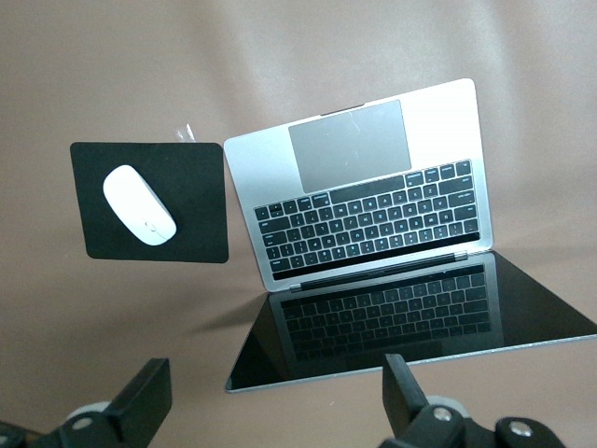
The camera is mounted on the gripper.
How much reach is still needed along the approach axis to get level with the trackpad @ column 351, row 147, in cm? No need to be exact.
Estimated 28 cm.
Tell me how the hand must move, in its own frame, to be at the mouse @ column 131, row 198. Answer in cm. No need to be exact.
The gripper should go 21 cm to the left, 7 cm up and 30 cm forward.
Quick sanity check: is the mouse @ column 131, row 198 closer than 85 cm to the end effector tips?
Yes.
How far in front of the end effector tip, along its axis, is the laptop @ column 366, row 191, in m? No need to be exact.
Something like 0.29 m.
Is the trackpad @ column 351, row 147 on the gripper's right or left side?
From what I can see, right.
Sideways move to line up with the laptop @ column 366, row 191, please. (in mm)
Should be 90 mm to the right.
